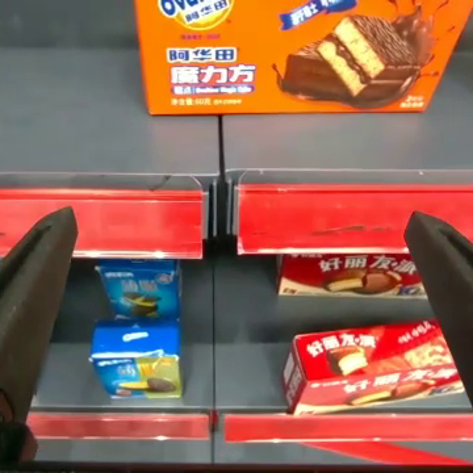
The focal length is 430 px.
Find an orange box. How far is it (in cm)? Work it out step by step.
Location: (246, 57)
Opposite edges: (142, 57), (448, 57)
Size in the image = 448 - 142 = 306 px
Real size ≈ 17.9 cm
Depth = focal length * real size / size in the image = 430 * 17.9 / 306 = 25.2 cm
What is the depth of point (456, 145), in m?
0.26
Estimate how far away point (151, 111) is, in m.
0.27
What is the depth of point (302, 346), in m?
0.51
